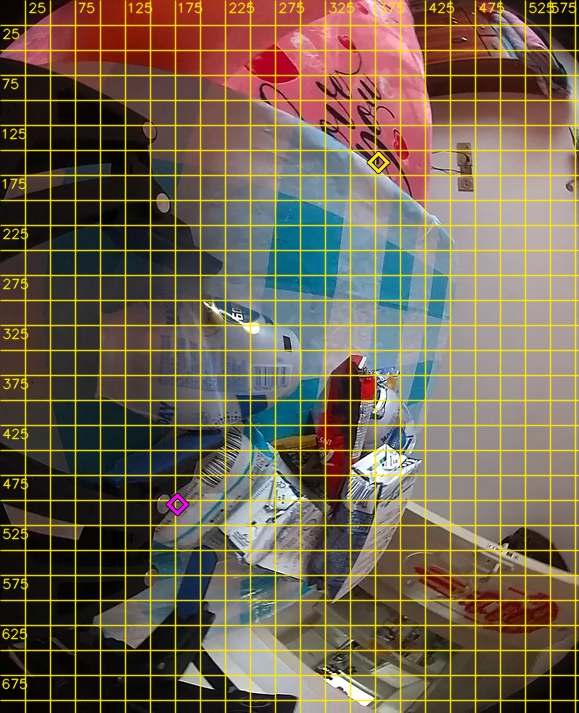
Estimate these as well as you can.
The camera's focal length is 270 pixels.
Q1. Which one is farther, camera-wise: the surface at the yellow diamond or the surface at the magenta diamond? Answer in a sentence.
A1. As for the surface at the yellow diamond and the surface at the magenta diamond, the farther away is the surface at the yellow diamond.

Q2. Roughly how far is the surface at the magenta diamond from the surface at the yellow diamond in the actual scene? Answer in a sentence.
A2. The actual distance between the surface at the magenta diamond and the surface at the yellow diamond is close to 45.2 centimeters.

